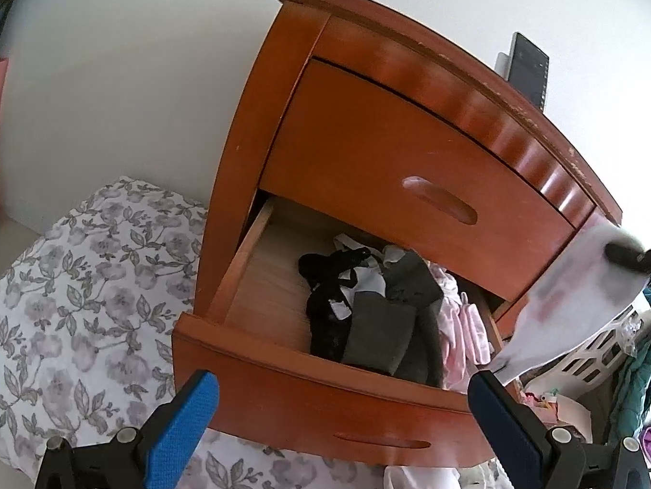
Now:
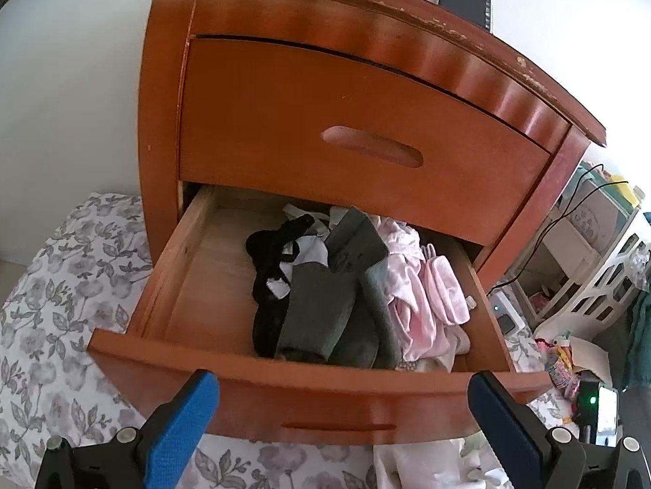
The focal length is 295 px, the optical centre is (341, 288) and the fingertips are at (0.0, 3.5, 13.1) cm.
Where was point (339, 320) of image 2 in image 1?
[401, 346]
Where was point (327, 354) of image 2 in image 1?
[392, 371]
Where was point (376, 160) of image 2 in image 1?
[439, 212]
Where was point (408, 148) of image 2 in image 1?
[467, 207]
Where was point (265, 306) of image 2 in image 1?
[324, 324]
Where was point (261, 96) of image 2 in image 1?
[360, 132]
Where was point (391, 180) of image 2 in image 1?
[446, 231]
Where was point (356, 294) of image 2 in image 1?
[414, 325]
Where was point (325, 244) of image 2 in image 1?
[383, 277]
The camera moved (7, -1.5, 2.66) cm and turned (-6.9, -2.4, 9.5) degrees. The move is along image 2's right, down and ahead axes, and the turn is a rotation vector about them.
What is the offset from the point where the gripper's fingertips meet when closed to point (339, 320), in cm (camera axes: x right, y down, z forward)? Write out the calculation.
Match in image 1: (401, 346)
Lens distortion: small
With the camera's turn undone = (401, 346) rotated by (6.9, 2.4, -9.5) degrees = (419, 299)
Shift in x = 419 - 339 = 80 px
Pixels from centre = 419 - 341 = 78 px
Depth = (focal length · move right - pixels from centre · move ahead) / shift = (295 · 7 - 78 · 2.66) / 80 = (2065 - 207.48) / 80 = 1857.52 / 80 = 23.2 cm
Right of the camera = (x - centre x) · depth / focal length = (339 - 341) · 23.2 / 295 = -0.2 cm
Down from the camera = (y - centre y) · depth / focal length = (320 - 288) · 23.2 / 295 = 2.5 cm
From the fingertips = (right, down, depth) - fingertips = (-0.2, 2.5, 23.2) - (0.0, 3.5, 13.1) = (-0.2, -1.0, 10.1) cm
If I closed now, would that point be between the fingertips? no
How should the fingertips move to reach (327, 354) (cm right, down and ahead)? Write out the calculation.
Match in image 1: (392, 371)
Lens distortion: small
With the camera's turn undone = (392, 371) rotated by (6.9, 2.4, -9.5) degrees = (413, 324)
Shift in x = 413 - 327 = 86 px
Pixels from centre = 413 - 341 = 72 px
Depth = (focal length · move right - pixels from centre · move ahead) / shift = (295 · 7 - 72 · 2.66) / 86 = (2065 - 191.52) / 86 = 1873.48 / 86 = 21.8 cm
Right of the camera = (x - centre x) · depth / focal length = (327 - 341) · 21.8 / 295 = -1.0 cm
Down from the camera = (y - centre y) · depth / focal length = (354 - 288) · 21.8 / 295 = 4.9 cm
From the fingertips = (right, down, depth) - fingertips = (-1.0, 4.9, 21.8) - (0.0, 3.5, 13.1) = (-1.0, 1.4, 8.7) cm
If I closed now, would that point be between the fingertips? no
